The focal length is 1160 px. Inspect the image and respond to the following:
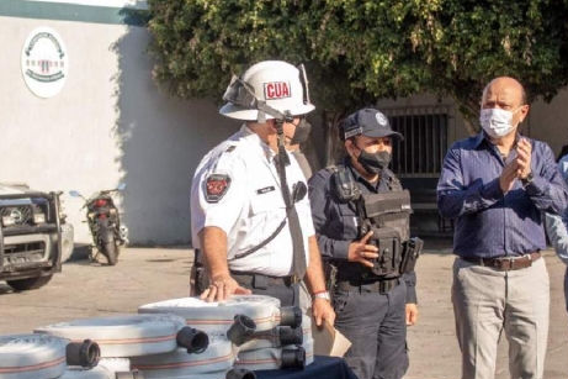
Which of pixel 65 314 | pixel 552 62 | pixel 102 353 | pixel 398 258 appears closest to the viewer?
pixel 102 353

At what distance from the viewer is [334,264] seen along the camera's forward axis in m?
5.99

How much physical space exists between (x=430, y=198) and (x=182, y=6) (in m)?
5.81

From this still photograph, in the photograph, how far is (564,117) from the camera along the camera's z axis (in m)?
21.0

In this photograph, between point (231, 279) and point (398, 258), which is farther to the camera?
point (398, 258)

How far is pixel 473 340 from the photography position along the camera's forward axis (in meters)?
5.93

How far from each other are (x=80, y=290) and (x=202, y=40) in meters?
6.15

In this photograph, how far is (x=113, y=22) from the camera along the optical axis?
71.0 ft

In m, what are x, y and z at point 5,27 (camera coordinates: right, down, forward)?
(-4.82, -2.80, 20.13)

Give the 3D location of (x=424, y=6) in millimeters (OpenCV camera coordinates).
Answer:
(1997, -2593, 16564)

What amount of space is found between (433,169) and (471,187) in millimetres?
16639

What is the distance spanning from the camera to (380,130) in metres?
5.99

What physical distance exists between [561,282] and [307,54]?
620 cm

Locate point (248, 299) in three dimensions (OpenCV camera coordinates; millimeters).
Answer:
(-136, 416, 4423)

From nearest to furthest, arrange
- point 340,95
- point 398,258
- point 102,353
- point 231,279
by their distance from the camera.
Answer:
point 102,353 → point 231,279 → point 398,258 → point 340,95

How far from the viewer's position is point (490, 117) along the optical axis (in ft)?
19.2

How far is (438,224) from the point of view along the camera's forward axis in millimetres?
22024

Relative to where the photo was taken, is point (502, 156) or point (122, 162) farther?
point (122, 162)

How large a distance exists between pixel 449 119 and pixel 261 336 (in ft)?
59.6

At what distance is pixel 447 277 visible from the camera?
15693 millimetres

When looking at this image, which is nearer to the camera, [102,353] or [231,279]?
[102,353]

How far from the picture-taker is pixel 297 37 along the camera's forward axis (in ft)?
61.5

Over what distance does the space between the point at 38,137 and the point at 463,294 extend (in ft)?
51.6
